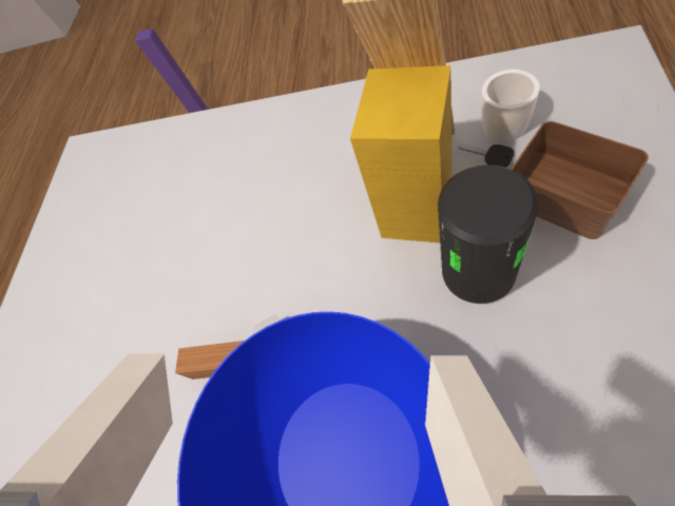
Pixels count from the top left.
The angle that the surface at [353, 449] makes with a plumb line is 90°.
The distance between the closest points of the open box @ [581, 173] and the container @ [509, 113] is 2.4 cm.
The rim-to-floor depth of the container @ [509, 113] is 4.8 cm.
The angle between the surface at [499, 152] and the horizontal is 1°.
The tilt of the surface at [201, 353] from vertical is 90°.
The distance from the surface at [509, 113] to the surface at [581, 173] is 9.2 cm.
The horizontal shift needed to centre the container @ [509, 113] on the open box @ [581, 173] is 10.5 cm.
